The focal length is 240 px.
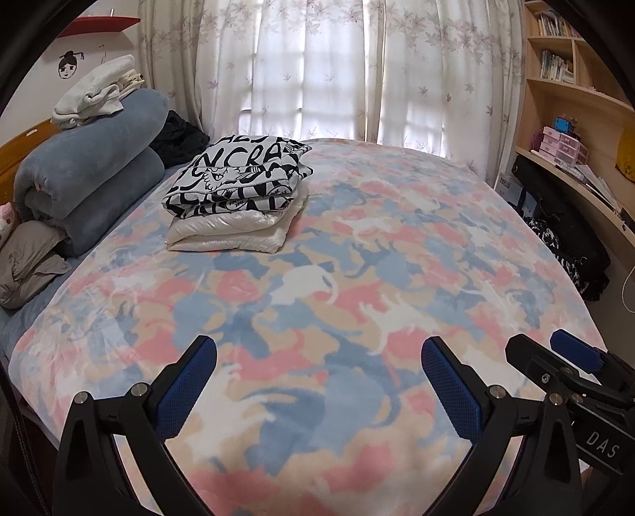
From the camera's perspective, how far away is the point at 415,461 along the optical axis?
0.662 feet

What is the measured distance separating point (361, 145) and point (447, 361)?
1.314 m

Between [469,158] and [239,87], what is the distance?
1415 millimetres

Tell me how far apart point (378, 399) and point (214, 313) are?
287 mm

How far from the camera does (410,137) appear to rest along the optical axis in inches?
49.44

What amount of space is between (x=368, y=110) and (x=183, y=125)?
1.070 meters

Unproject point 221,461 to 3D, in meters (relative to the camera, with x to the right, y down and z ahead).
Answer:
(-0.110, 0.223, 0.203)

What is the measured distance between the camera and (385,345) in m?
0.349

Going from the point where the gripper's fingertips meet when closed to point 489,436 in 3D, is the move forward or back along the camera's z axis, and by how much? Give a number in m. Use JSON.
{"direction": "back", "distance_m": 0.086}

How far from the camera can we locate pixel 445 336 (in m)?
0.360

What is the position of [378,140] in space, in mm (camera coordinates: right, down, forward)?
(373, -777, 1298)

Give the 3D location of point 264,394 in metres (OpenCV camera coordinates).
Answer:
(-0.065, 0.158, 0.277)

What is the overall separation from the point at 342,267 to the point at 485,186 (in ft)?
3.053

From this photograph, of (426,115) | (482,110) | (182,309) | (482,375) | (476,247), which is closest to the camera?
(482,375)

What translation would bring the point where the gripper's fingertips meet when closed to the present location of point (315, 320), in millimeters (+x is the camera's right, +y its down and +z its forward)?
(-1, 46, 254)

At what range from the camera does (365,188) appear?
0.763 meters

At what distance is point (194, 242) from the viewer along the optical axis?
0.501m

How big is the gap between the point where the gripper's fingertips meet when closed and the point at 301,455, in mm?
197

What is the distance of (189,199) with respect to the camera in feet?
1.486

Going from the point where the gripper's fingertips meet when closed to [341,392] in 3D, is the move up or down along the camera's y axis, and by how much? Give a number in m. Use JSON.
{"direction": "down", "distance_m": 0.123}

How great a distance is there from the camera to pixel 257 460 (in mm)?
210

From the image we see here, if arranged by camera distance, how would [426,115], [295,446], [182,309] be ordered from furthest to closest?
[426,115]
[182,309]
[295,446]

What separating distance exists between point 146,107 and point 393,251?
0.958 m

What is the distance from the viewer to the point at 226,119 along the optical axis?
1.207m

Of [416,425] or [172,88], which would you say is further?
[172,88]

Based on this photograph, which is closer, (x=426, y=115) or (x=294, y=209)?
(x=294, y=209)

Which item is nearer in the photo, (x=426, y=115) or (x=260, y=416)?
(x=260, y=416)
